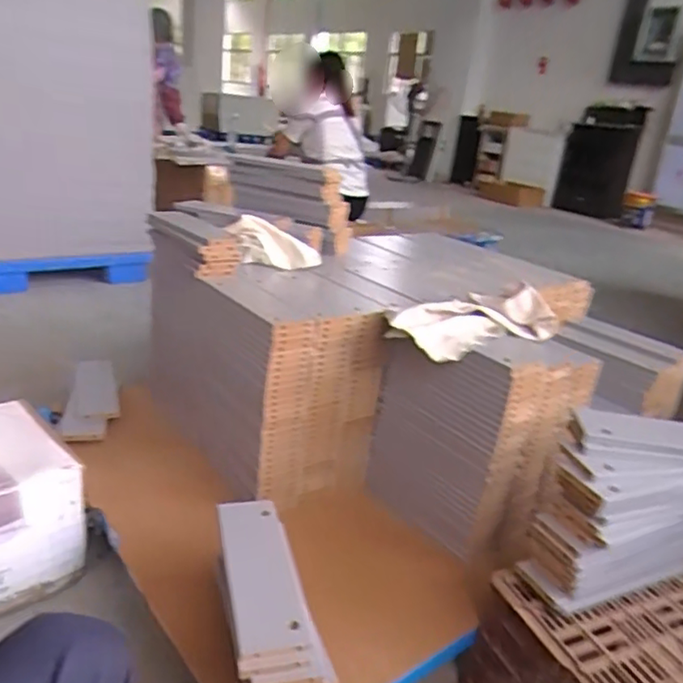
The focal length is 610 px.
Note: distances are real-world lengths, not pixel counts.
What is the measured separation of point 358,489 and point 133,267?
167.8 cm

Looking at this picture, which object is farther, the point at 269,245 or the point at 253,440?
the point at 269,245

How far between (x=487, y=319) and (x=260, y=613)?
23.33 inches

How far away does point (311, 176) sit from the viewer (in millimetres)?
1343

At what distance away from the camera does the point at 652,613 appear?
0.829 m

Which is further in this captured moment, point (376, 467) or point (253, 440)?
point (376, 467)

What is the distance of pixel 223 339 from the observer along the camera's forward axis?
1116 mm

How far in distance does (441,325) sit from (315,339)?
209mm

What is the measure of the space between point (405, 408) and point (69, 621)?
696 mm

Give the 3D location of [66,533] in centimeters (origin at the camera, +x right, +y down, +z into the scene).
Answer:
(-45.5, 31.8, 100.9)

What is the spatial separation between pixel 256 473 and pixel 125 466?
0.883 ft

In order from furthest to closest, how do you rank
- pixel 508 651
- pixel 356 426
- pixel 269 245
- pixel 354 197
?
pixel 354 197 → pixel 269 245 → pixel 356 426 → pixel 508 651

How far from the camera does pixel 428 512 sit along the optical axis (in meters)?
1.062

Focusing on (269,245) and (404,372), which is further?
(269,245)

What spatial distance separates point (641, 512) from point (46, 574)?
2.985ft

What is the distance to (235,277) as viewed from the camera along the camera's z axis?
118.7 cm

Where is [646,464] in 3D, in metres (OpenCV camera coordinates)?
(0.393, 0.159, 0.785)

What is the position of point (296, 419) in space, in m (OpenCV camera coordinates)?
(-0.076, 0.133, 1.038)

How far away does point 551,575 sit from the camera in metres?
0.816

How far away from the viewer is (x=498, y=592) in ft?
2.820

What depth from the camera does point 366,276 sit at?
137.2 centimetres

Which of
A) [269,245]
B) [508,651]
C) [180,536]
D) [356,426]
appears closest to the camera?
[508,651]

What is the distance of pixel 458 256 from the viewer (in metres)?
1.520
